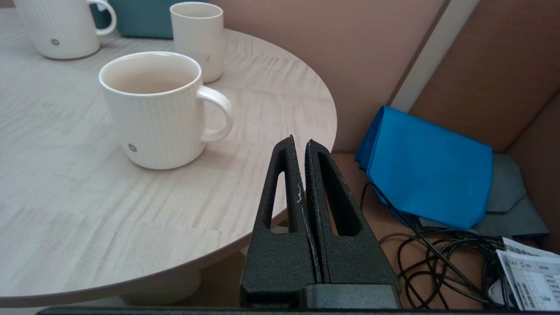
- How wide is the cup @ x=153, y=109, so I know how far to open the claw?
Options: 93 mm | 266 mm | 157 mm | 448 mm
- 93 mm
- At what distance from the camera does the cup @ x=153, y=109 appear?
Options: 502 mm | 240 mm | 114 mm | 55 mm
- 240 mm
